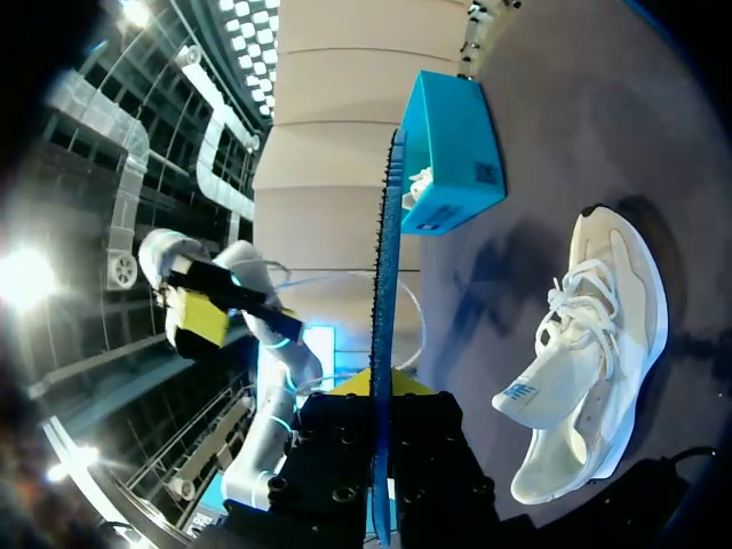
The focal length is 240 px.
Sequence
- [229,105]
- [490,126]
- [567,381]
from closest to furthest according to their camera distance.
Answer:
1. [567,381]
2. [490,126]
3. [229,105]

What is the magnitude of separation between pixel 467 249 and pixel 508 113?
0.321 metres

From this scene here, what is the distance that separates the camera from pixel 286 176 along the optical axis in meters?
1.676

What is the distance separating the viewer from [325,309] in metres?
1.996

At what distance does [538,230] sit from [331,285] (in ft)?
5.859

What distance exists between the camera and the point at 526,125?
27.2 cm

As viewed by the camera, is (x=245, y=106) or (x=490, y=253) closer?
(x=490, y=253)

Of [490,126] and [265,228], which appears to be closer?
[490,126]

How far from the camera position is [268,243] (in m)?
1.801

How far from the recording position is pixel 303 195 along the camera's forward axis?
5.682ft

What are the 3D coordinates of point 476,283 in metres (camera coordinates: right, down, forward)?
(0.203, 0.003, 0.492)

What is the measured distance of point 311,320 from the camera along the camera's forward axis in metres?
2.005

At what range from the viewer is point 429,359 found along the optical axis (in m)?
0.811

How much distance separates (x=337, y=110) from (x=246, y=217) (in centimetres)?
574.9

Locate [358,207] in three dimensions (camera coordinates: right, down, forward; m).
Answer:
(-0.182, -0.577, 1.812)

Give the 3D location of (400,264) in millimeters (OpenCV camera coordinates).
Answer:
(156, -139, 1984)

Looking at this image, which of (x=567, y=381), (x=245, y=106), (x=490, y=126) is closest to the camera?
(x=567, y=381)

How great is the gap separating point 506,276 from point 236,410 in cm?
827.8

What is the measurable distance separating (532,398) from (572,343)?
0.184 feet

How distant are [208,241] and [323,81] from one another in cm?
558.7

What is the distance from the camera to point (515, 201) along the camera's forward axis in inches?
13.49

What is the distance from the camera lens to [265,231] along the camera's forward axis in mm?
1774

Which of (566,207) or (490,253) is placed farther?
(490,253)
